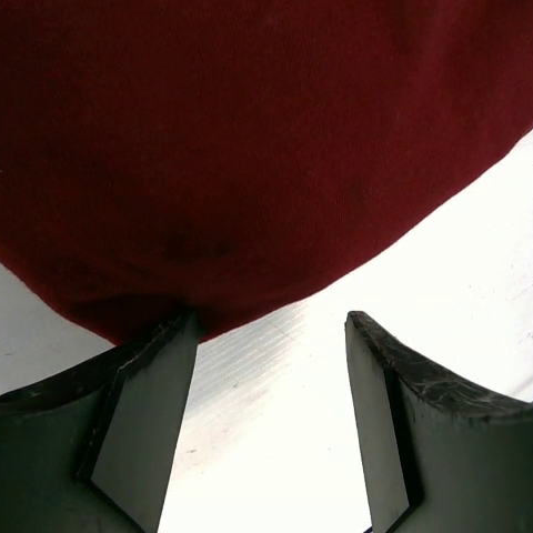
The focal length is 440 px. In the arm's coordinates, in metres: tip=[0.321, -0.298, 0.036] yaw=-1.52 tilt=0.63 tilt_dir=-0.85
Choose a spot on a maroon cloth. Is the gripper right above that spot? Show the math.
Maroon cloth: pixel (152, 156)
Where the gripper would land: (255, 305)
Offset right in the image ≈ -0.028 m
Offset up in the image ≈ 0.058 m
Image right, in the arm's axes = (cos(yaw), sin(yaw)) = (cos(-1.52), sin(-1.52)) = (0.051, -0.999)
Image up, in the arm's axes = (-sin(yaw), cos(yaw)) = (0.999, 0.051)
Move = offset right * image right + offset up * image up = -0.028 * (0.051, -0.999) + 0.058 * (0.999, 0.051) = (0.057, 0.031) m
Goal = tip + move = (0.321, -0.298) + (0.057, 0.031) = (0.378, -0.267) m
Distance to move = sqrt(0.057^2 + 0.031^2) = 0.065 m
Lined up (within 0.02 m)? 0.065 >= 0.02, so no
